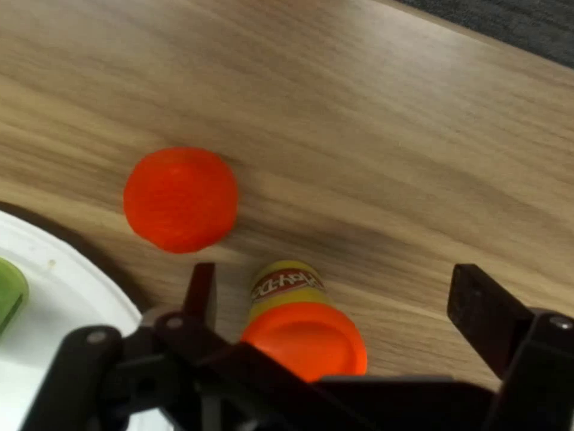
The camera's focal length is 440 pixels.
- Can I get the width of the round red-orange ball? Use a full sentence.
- The real-world width of the round red-orange ball is close to 4.4 cm.
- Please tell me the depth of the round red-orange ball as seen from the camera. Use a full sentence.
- Along the camera's viewing axis, the round red-orange ball is 15.6 cm out.
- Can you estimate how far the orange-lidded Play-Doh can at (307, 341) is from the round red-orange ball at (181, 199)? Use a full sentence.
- As the crow flies, the round red-orange ball to the orange-lidded Play-Doh can is 7.1 cm.
